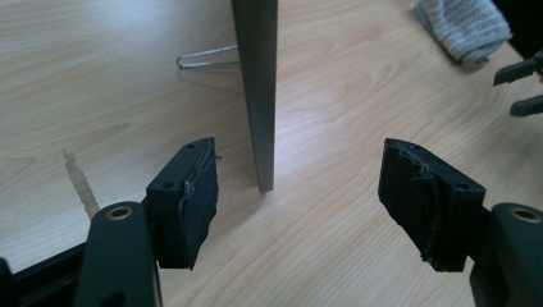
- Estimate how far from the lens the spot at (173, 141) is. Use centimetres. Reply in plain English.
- The spot at (173, 141) sits 25.3 centimetres from the camera.
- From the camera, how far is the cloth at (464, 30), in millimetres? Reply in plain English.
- The range from the camera to the cloth at (464, 30) is 428 millimetres.
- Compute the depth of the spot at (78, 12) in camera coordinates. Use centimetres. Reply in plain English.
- The distance between the lens and the spot at (78, 12) is 27.7 centimetres.
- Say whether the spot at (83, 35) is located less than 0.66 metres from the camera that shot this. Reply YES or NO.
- YES
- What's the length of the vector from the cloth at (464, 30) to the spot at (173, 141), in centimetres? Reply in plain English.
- The distance of the cloth at (464, 30) from the spot at (173, 141) is about 46.3 centimetres.
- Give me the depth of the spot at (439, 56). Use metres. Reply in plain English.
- The camera sees the spot at (439, 56) at a depth of 0.444 metres.
